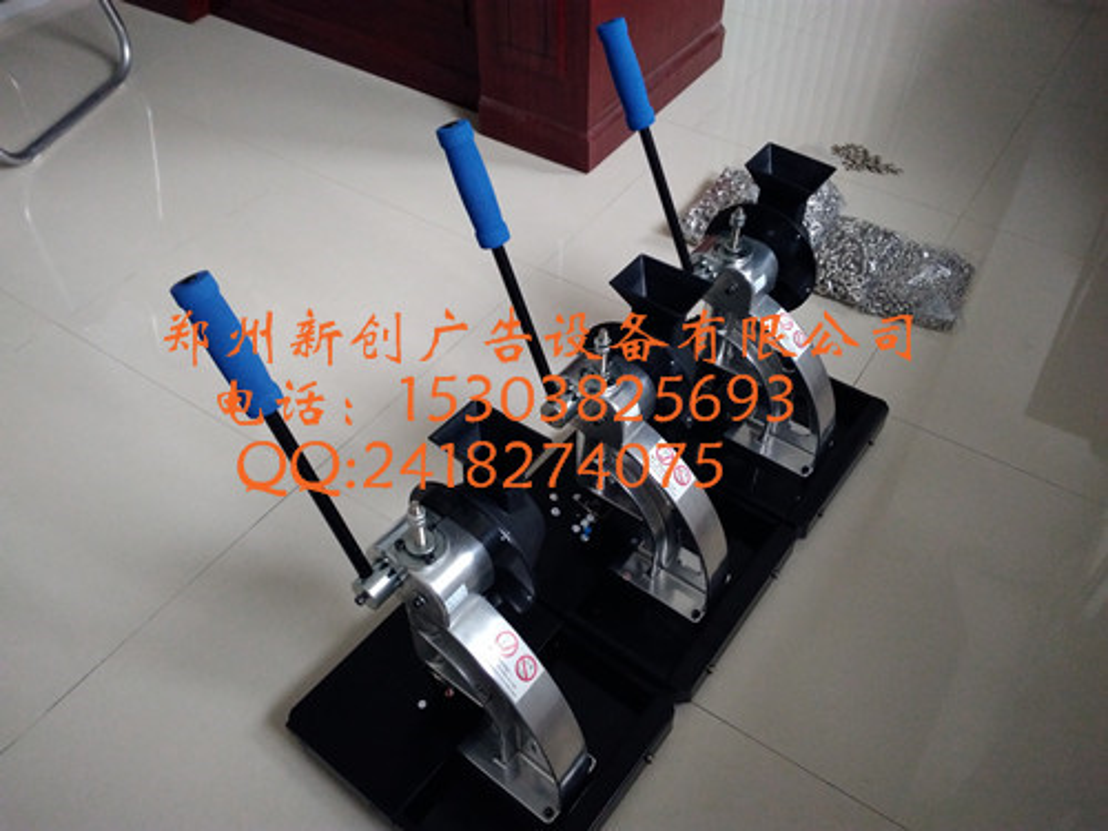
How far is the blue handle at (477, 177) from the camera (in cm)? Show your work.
Opposite edges: (451, 121), (495, 250)
Real span ≈ 13.0 cm
Span in the image = √((495 − 451)² + (250 − 121)²) = 136 px
Focal length ≈ 860 px
Distance = focal length × real span ÷ span in the image = 860 × 13.0 ÷ 136 = 82.2 cm
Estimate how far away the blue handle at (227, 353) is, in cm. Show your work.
Opposite edges: (186, 276), (269, 414)
Real span ≈ 12.8 cm
Span in the image = √((269 − 186)² + (414 − 276)²) = 161 px
Distance = focal length × real span ÷ span in the image = 860 × 12.8 ÷ 161 = 68.4 cm
